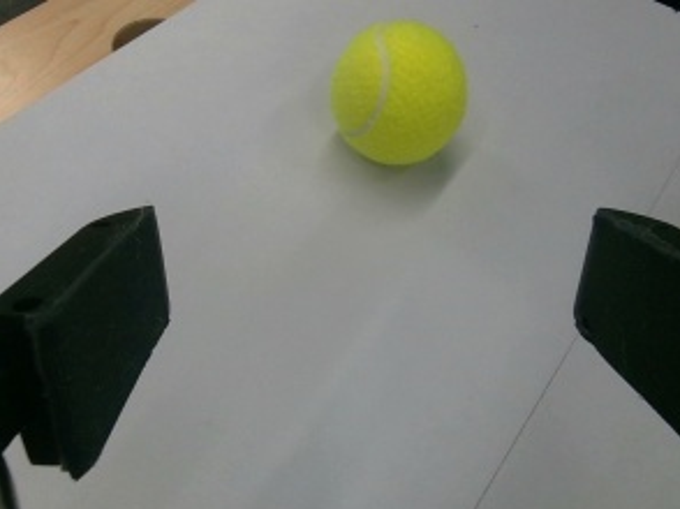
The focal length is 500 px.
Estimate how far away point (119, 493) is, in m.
0.184
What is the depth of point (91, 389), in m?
0.074
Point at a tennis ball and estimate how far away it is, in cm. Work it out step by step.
Location: (398, 75)
Opposite edges: (331, 93), (466, 93)
Size in the image = 466 - 331 = 135 px
Physical size ≈ 6.2 cm
Distance from the camera = focal length * physical size / size in the image = 500 * 6.2 / 135 = 23.0 cm
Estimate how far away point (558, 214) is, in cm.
26.0
